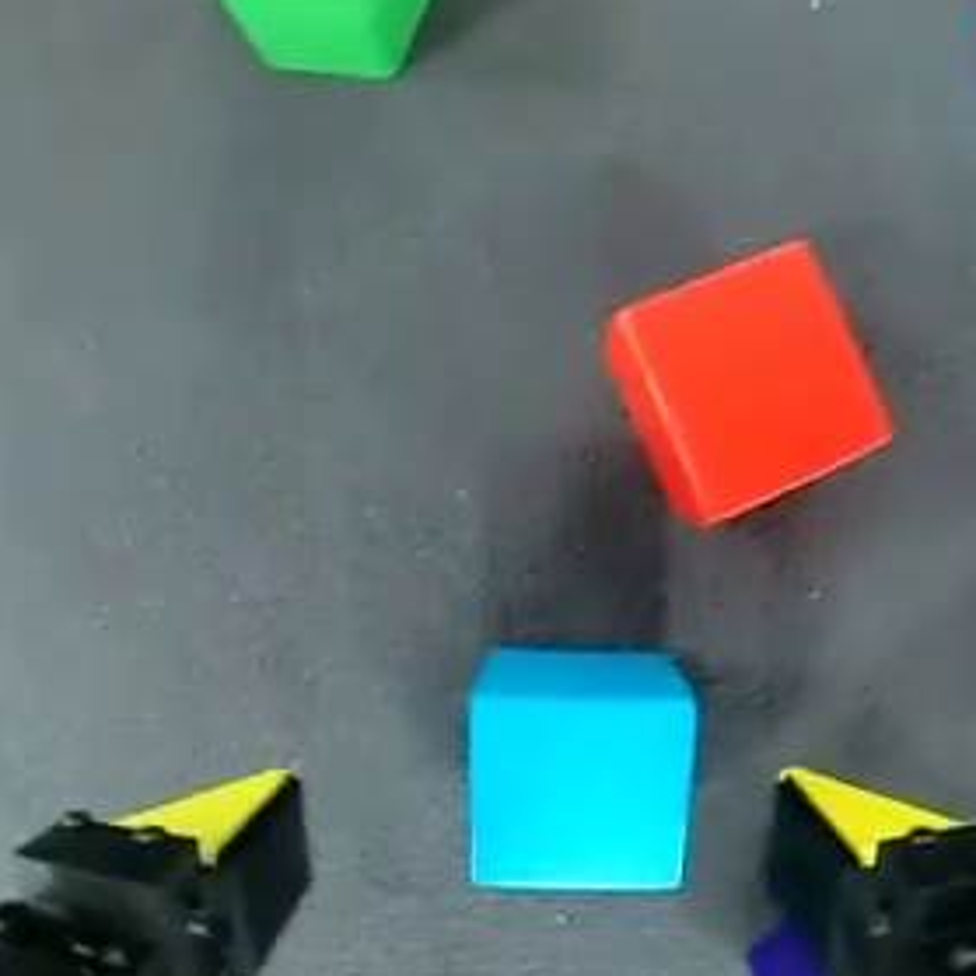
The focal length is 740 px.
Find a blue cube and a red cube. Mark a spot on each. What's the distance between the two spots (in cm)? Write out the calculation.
Blue cube: pixel (585, 736), depth: about 9.0 cm
Red cube: pixel (739, 369), depth: about 9.0 cm
Gap in the image plane: about 5.0 cm
Depth gap = 9.0 - 9.0 = 0.0 cm
Straight-line distance = sqrt(gap in the image plane^2 + depth gap^2) = sqrt(5.0^2 + 0.0^2) = 5.0 cm
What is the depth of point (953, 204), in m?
0.118
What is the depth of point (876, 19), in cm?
11.7
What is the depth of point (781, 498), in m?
0.120
